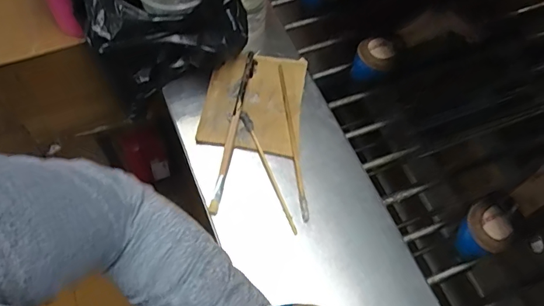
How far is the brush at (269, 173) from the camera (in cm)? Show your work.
Opposite edges: (241, 112), (297, 232)
Actual size across the view ≈ 19.1 cm
Size in pixels = √((297 − 241)² + (232 − 112)²) = 132 px
Focal length ≈ 450 px
Depth = focal length × actual size / size in pixels = 450 × 19.1 / 132 = 65.1 cm
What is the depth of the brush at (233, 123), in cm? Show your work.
Opposite edges: (252, 52), (211, 215)
Actual size across the view ≈ 25.2 cm
Size in pixels = √((252 − 211)² + (215 − 52)²) = 168 px
Depth = focal length × actual size / size in pixels = 450 × 25.2 / 168 = 67.5 cm
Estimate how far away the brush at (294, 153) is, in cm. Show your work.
Opposite edges: (280, 65), (306, 222)
Actual size across the view ≈ 24.0 cm
Size in pixels = √((306 − 280)² + (222 − 65)²) = 159 px
Depth = focal length × actual size / size in pixels = 450 × 24.0 / 159 = 67.9 cm
